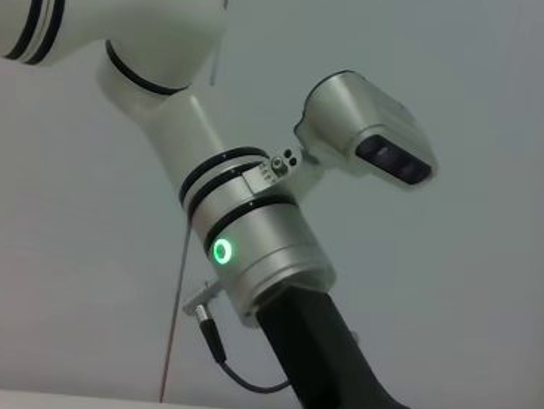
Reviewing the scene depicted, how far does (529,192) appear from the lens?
0.822 meters

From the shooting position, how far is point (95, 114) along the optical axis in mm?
730

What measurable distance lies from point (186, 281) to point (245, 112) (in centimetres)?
15.1

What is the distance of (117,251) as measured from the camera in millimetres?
751

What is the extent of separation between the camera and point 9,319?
2.438 ft

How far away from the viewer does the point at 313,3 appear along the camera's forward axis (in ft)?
2.468

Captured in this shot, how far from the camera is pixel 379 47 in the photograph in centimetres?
77.1

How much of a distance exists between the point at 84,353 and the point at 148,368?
2.13 inches

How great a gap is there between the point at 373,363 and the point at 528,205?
0.672 feet

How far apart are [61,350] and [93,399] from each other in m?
0.049

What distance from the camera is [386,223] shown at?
2.609 feet

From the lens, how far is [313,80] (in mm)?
762

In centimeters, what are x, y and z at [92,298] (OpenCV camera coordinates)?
(-14.9, 7.8, 75.3)

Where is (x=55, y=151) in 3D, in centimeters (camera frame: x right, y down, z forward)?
(-17.4, -4.3, 72.9)

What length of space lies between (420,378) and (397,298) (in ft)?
0.263

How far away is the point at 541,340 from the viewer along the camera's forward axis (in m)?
0.845

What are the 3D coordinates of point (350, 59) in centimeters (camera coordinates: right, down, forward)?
(6.8, -12.5, 76.7)

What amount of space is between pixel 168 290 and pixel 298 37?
9.48 inches
